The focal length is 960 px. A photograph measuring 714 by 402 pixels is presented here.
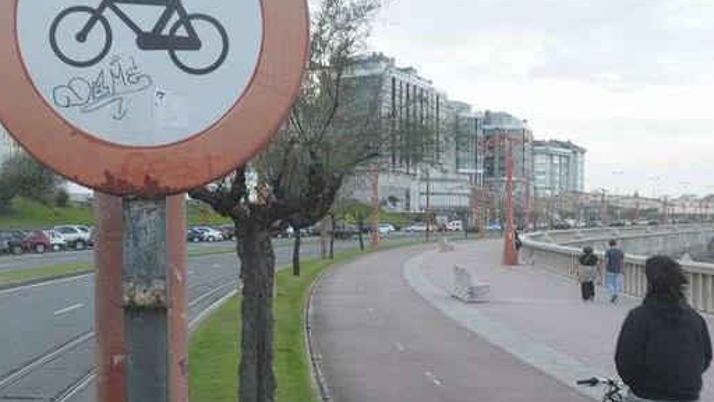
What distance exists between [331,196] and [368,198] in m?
58.3

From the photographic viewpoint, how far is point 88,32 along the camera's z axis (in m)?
1.98

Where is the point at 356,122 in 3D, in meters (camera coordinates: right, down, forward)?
(-0.01, -0.67, 8.26)

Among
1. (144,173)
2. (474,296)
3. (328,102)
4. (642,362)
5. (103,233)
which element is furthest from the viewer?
(474,296)

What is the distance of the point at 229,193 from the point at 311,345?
27.3 ft

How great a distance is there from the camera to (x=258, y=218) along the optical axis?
7251 millimetres

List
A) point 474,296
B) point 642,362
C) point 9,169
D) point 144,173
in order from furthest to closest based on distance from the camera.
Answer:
point 9,169, point 474,296, point 642,362, point 144,173

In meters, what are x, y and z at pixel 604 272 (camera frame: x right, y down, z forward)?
(6.78, 1.99, 27.02)

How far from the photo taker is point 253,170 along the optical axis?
28.1ft

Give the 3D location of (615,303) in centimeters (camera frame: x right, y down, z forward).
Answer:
(601, 240, 2289)

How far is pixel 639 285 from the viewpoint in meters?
24.9

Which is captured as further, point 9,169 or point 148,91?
point 9,169

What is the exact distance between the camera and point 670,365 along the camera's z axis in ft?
17.3

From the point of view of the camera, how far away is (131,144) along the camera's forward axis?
1957 millimetres

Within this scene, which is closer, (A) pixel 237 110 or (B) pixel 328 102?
(A) pixel 237 110

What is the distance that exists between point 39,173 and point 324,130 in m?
67.6

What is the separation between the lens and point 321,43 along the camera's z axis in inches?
327

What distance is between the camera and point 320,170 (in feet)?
23.2

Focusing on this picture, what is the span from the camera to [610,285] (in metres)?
23.4

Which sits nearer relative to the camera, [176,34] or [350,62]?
[176,34]

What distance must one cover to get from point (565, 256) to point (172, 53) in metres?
32.6

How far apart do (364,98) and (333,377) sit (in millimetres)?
4131

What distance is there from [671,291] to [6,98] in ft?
13.9
